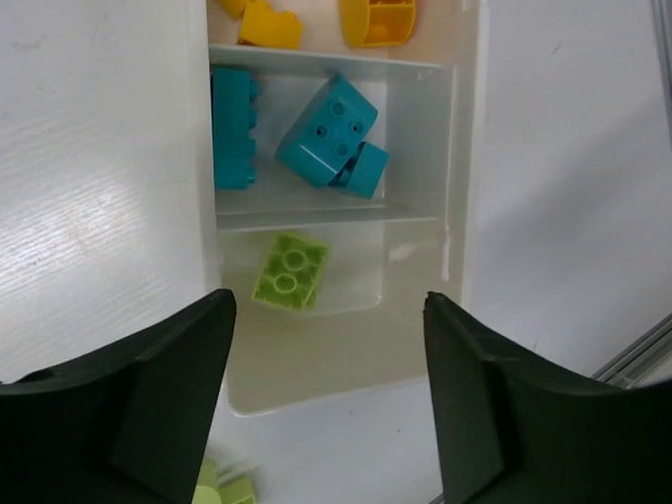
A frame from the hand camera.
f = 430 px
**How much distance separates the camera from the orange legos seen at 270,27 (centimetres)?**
22.7cm

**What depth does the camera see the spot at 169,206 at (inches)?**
10.3in

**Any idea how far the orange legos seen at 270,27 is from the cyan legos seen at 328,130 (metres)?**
0.062m

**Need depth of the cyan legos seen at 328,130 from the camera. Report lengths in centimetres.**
23.8cm

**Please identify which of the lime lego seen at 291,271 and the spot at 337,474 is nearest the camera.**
the lime lego seen at 291,271

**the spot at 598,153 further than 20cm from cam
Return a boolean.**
true

